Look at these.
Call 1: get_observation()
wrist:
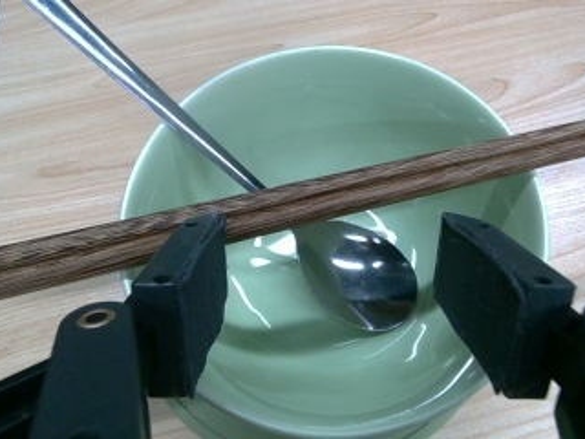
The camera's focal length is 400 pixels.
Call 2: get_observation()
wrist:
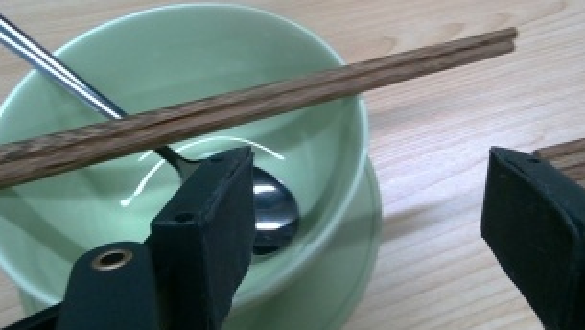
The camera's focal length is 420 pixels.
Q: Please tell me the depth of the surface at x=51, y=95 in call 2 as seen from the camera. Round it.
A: ~0.16 m.
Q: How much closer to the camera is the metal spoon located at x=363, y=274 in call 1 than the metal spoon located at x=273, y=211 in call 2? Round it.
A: 0.03 m.
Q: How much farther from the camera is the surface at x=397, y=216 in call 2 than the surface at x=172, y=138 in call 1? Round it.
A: 0.06 m.
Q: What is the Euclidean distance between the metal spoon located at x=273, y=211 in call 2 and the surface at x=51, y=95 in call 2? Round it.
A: ~0.09 m.
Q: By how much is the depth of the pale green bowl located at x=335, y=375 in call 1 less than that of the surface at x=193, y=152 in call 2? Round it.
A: 0.06 m.
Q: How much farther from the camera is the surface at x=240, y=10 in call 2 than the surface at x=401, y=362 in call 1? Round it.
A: 0.03 m.
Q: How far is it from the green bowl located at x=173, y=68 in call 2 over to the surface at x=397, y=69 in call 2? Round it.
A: ~0.10 m.
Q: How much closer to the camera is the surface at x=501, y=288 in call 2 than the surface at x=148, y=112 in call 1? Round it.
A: 0.05 m.
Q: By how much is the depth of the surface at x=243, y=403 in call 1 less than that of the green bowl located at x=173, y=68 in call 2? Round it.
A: 0.08 m.
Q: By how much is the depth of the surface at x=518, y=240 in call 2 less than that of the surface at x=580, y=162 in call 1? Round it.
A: 0.11 m.
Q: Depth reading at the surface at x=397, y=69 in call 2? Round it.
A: ~0.14 m.
